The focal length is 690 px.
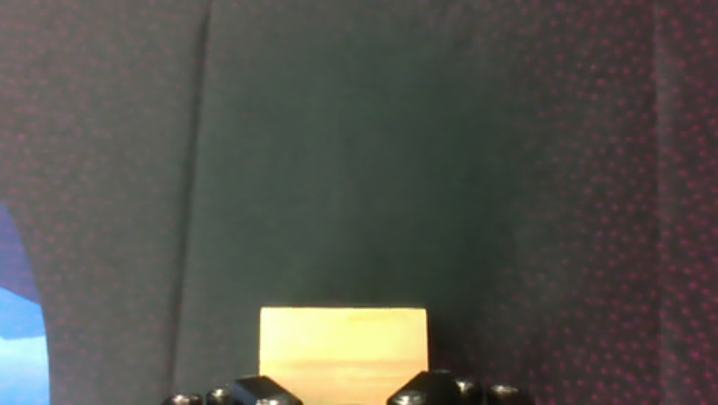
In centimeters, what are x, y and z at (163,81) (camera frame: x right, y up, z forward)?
(-9.3, 5.7, 32.5)

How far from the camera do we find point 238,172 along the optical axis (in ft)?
1.041

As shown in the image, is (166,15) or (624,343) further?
(166,15)

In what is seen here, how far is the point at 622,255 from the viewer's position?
0.308m

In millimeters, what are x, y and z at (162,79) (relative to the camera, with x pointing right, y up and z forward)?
(-93, 58, 326)

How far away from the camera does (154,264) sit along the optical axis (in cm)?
31.1

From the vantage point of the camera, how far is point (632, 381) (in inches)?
11.80

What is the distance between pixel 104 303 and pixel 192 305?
0.040 m

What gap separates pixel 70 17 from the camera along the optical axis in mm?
331

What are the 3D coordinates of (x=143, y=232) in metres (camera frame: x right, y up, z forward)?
(-0.098, -0.013, 0.314)

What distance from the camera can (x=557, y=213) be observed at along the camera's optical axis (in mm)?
312

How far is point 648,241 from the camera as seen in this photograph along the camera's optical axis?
0.309 meters

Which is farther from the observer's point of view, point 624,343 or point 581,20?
point 581,20

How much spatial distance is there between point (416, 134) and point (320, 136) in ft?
0.147

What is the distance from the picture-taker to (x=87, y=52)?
0.328 meters

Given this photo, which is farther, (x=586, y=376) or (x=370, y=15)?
(x=370, y=15)

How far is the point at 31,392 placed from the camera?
0.303 m

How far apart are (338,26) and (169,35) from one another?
0.266 ft

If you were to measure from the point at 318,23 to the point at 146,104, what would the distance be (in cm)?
9.0

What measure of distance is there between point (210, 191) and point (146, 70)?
0.067 metres

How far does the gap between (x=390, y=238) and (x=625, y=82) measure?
5.21 inches
